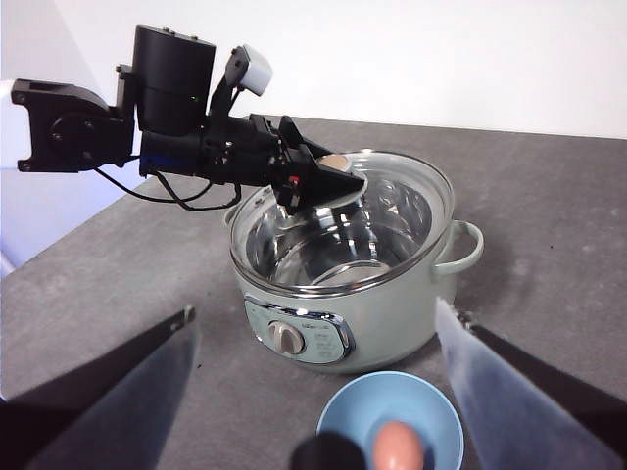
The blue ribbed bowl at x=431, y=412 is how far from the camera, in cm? Roughly 39.5 centimeters
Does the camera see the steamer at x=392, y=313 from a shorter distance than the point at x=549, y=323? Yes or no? Yes
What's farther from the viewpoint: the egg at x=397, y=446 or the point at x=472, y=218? The point at x=472, y=218
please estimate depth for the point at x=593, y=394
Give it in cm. Roughly 8.5 centimeters
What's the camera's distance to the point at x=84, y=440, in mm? Roughly 76 millimeters
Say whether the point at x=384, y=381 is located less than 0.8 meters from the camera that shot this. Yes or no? Yes
